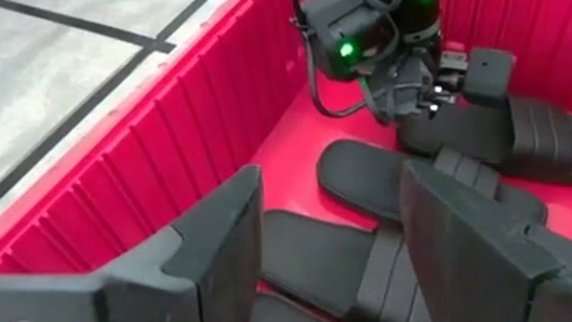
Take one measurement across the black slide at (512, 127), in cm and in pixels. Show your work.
True span ~ 8.9 cm
Edge pixels: (504, 174), (518, 97)
Apparent span = sqrt((518 - 504)**2 + (174 - 97)**2) = 78 px
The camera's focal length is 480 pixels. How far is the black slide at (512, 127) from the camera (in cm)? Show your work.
Depth = focal length * true span / apparent span = 480 * 8.9 / 78 = 54.8 cm
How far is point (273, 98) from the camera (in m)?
0.61
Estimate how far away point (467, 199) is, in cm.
8.4
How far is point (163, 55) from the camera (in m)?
2.31
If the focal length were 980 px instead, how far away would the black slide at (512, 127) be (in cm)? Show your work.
Depth = focal length * true span / apparent span = 980 * 8.9 / 78 = 111.8 cm
